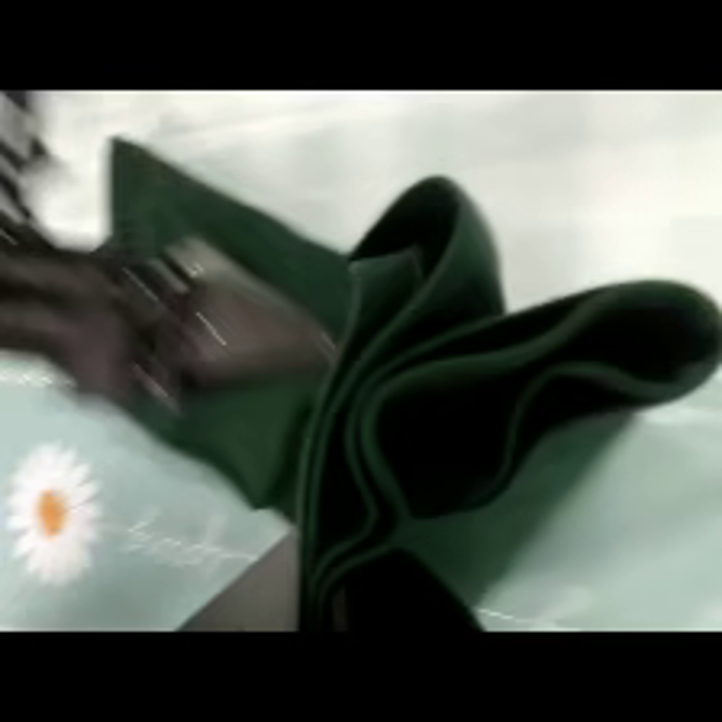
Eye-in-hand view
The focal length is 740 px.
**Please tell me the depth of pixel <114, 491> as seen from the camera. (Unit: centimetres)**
60.2cm

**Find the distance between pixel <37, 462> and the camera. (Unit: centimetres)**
65.9cm

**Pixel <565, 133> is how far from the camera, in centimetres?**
40.7cm

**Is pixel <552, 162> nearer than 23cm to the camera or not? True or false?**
false

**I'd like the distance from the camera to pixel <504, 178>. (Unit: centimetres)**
42.4cm

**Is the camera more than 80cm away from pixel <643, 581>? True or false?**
false

